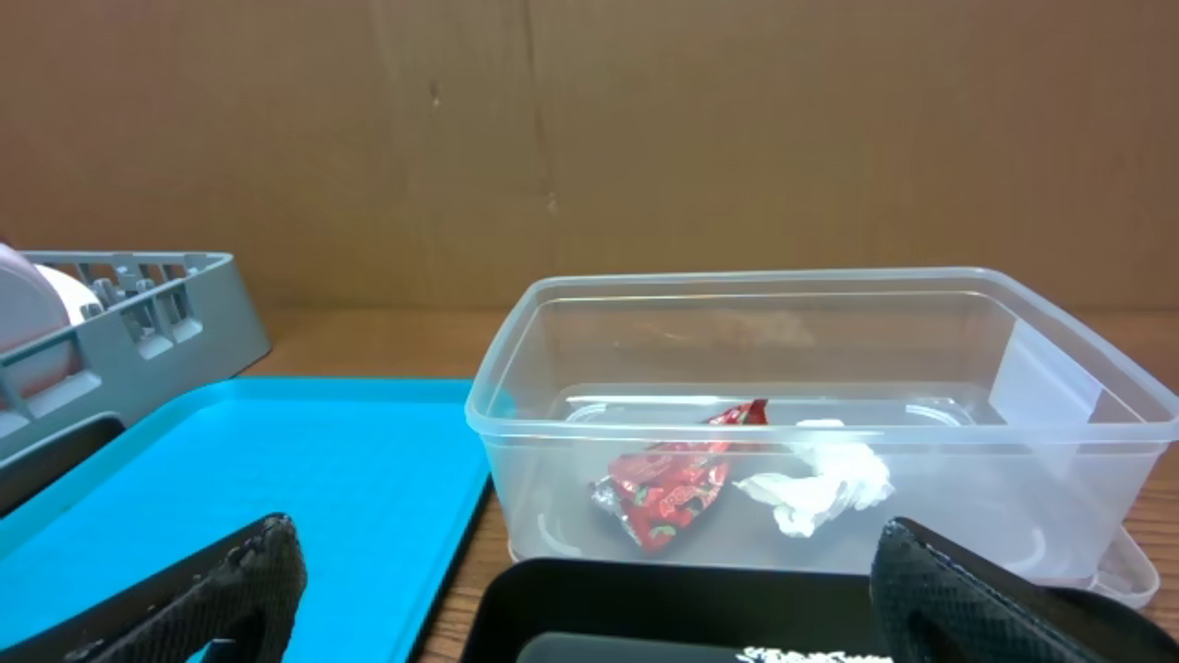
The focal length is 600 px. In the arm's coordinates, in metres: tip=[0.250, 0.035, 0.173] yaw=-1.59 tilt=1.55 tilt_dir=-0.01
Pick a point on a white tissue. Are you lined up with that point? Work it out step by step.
White tissue: at (807, 500)
Going straight down, the gripper lands: below the image
Gap right in the image ≈ 0.092 m
Gap up in the image ≈ 0.144 m
Image right, in the arm's axes = (cos(yaw), sin(yaw)) = (cos(-1.59), sin(-1.59)) = (-0.019, -1.000)
Image up, in the arm's axes = (-sin(yaw), cos(yaw)) = (1.000, -0.019)
Move = gap right × image right + gap up × image up = 0.092 × (-0.019, -1.000) + 0.144 × (1.000, -0.019) = (0.142, -0.095) m
Goal = tip + move = (0.250, 0.035) + (0.142, -0.095) = (0.392, -0.060) m
Length of the move = √(0.142² + (-0.095)²) = 0.171 m
Lined up (within 0.02 m)? 0.171 ≥ 0.02, so no
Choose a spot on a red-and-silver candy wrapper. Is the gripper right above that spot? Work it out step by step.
Red-and-silver candy wrapper: at (660, 487)
Going straight down, the gripper lands: below the image
Gap right in the image ≈ 0.025 m
Gap up in the image ≈ 0.150 m
Image right, in the arm's axes = (cos(yaw), sin(yaw)) = (cos(-1.59), sin(-1.59)) = (-0.019, -1.000)
Image up, in the arm's axes = (-sin(yaw), cos(yaw)) = (1.000, -0.019)
Move = gap right × image right + gap up × image up = 0.025 × (-0.019, -1.000) + 0.150 × (1.000, -0.019) = (0.150, -0.028) m
Goal = tip + move = (0.250, 0.035) + (0.150, -0.028) = (0.400, 0.007) m
Length of the move = √(0.150² + (-0.028)²) = 0.153 m
Lined up (within 0.02 m)? 0.153 ≥ 0.02, so no
